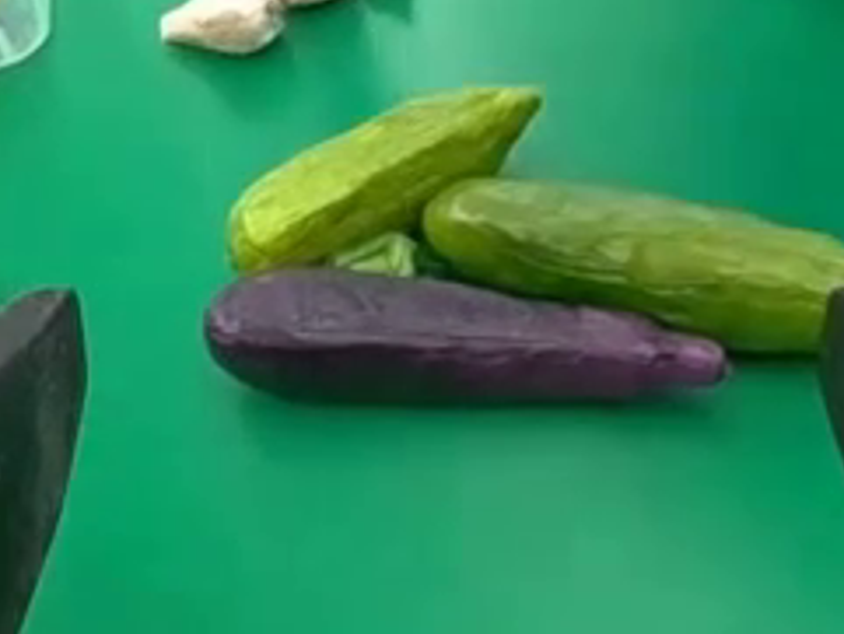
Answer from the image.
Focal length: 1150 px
Prompt: Is the breadth of the purple eggplant smaller than 20 millimetres? Write 1 for yes and 0 for no.
Response: 0

Prompt: Please tell me how long the purple eggplant is. No need to be exact.
Response: About 156 millimetres

Prompt: Tell me which of the cucumber at pixel (737, 278) and the white garlic at pixel (229, 19) is more distant from the lens.
Response: The white garlic

